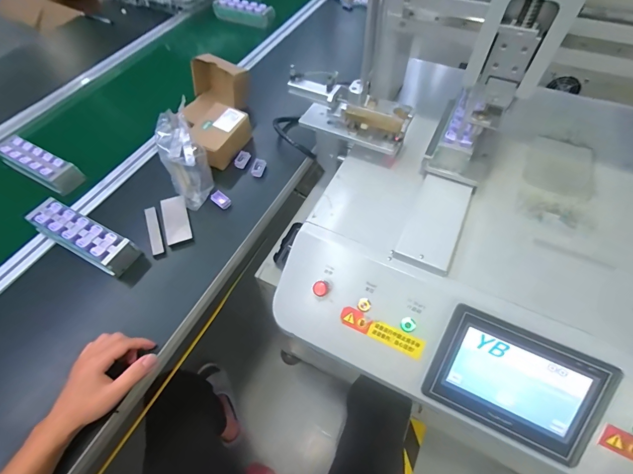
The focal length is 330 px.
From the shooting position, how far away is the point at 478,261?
497 mm

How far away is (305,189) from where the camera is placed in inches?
31.13

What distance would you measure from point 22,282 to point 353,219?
56.7cm

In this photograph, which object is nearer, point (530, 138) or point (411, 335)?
point (411, 335)

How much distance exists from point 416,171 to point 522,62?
224mm

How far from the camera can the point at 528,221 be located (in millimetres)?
538

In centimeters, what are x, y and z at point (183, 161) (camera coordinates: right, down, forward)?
(-21.7, -12.3, 53.3)

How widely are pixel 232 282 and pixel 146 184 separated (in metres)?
0.278

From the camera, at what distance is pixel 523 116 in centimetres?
64.9

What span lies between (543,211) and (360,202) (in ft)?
0.990

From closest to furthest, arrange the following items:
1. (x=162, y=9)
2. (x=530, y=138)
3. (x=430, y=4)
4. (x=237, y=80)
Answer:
(x=430, y=4), (x=530, y=138), (x=237, y=80), (x=162, y=9)

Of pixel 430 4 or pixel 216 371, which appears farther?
pixel 216 371

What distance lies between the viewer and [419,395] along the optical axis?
48.3 centimetres

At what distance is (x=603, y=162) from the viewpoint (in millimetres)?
600

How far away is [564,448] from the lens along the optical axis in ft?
1.404

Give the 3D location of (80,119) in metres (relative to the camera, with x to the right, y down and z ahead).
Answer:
(-0.639, -0.318, 0.879)

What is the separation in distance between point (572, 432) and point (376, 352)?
0.260 metres

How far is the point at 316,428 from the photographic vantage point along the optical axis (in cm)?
104.4

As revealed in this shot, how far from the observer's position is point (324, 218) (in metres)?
0.548

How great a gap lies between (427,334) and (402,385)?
0.086 meters

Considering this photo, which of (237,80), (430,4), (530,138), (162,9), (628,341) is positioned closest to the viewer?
(628,341)

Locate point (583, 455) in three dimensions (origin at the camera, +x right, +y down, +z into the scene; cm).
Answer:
(34.5, 28.2, 42.8)

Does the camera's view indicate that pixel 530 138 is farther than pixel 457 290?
Yes
